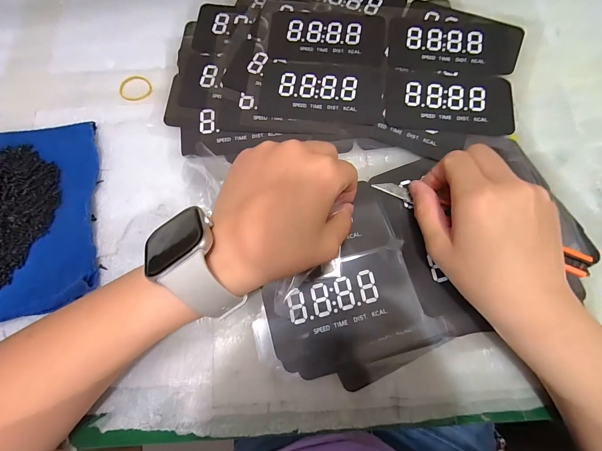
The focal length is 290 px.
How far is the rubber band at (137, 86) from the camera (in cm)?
27.6
